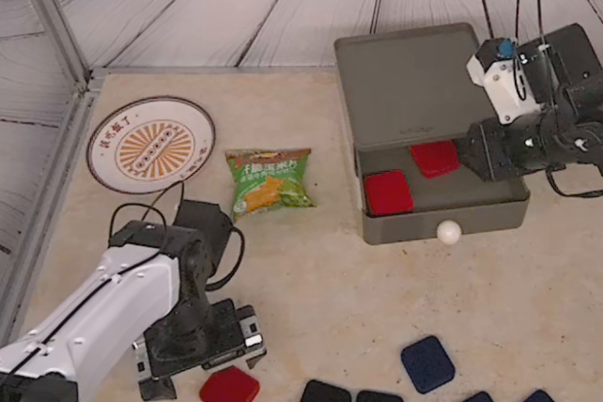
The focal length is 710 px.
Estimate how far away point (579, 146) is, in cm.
58.4
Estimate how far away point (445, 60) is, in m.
0.96
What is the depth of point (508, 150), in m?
0.72
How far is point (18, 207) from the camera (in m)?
1.08
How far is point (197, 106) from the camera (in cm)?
116.7
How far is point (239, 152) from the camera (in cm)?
109.0
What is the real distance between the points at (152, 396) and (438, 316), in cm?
37.2
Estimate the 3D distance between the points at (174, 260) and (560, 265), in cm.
58.1
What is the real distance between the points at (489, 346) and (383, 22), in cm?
55.7
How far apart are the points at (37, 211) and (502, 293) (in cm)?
72.5
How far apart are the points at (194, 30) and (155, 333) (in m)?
0.58
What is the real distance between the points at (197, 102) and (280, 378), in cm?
48.9
